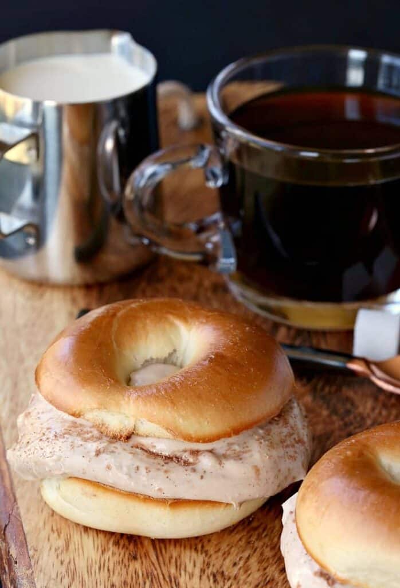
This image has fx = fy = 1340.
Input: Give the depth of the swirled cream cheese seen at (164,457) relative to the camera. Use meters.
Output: Roughly 0.457 meters.
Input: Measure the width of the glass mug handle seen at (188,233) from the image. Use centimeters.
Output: It's about 4.4 centimeters across.
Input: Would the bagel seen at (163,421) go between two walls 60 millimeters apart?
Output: no
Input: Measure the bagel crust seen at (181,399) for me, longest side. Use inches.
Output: 3.5 inches end to end.
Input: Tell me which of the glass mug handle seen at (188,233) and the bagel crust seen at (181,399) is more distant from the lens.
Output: I think the glass mug handle.
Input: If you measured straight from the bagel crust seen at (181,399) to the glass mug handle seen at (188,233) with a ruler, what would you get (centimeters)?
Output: They're about 16.7 centimeters apart.
